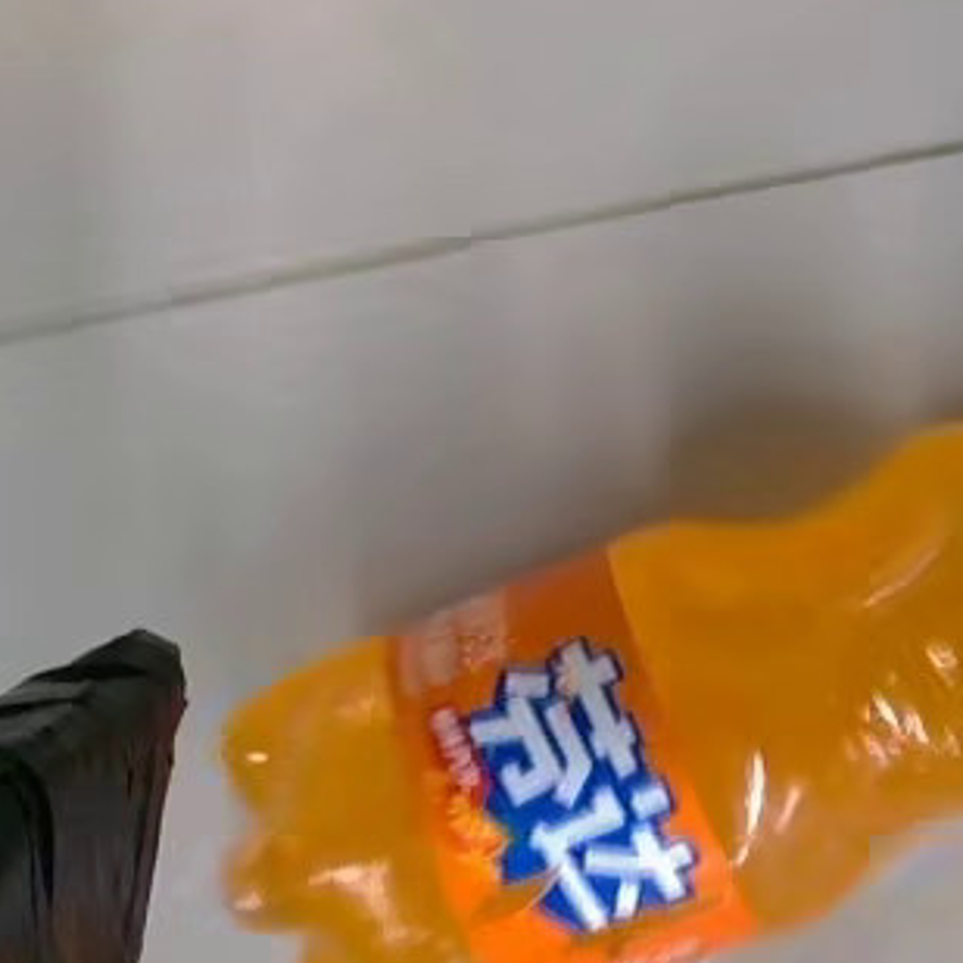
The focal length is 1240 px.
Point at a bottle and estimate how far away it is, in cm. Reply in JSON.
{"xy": [627, 765], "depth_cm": 15.1}
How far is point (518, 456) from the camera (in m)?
0.20
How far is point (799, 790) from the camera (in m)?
0.15
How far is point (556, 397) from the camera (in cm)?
20.3
